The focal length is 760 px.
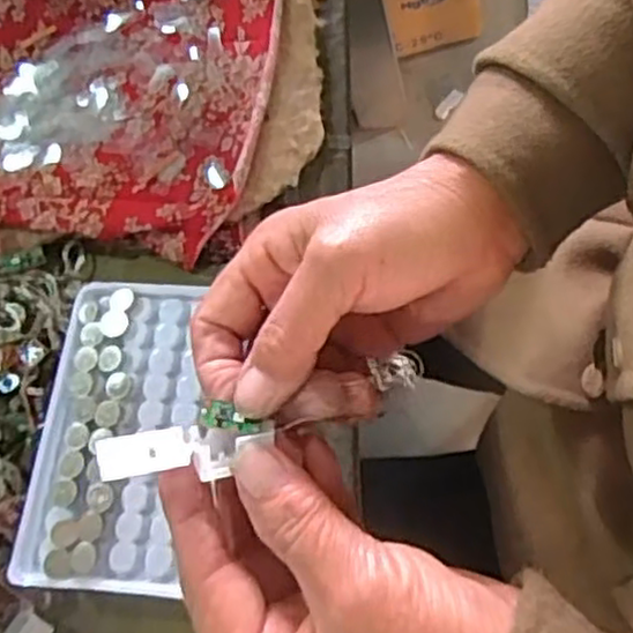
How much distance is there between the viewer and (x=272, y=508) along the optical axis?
10.33 inches

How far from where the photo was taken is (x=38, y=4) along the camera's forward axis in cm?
44.6

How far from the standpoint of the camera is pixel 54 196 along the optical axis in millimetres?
421

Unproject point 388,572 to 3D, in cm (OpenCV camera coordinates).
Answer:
(2.3, 7.3, 24.5)

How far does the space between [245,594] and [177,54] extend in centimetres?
29.2

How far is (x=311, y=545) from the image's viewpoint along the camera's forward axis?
0.252 metres

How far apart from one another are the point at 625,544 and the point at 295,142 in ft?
0.850

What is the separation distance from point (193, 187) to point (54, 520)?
0.164m

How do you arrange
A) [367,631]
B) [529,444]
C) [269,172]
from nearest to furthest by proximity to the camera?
1. [367,631]
2. [269,172]
3. [529,444]

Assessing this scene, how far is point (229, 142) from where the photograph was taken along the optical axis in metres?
0.410

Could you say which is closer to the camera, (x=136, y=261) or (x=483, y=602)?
(x=483, y=602)

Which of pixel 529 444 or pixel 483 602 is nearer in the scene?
pixel 483 602

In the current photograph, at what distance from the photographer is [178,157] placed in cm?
41.3

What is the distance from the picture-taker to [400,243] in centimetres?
25.7

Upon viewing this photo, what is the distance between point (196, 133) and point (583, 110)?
22.6cm

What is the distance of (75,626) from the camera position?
0.391 m

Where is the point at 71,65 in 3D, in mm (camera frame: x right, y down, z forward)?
(-140, -147, 438)

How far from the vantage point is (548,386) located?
40.0 cm

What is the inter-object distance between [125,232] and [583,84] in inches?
9.82

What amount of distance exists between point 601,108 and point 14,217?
1.006 feet

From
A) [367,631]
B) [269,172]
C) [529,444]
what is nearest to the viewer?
[367,631]

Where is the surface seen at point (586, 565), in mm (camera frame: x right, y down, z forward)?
(157, 138, 455)

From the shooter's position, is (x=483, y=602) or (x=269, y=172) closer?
(x=483, y=602)
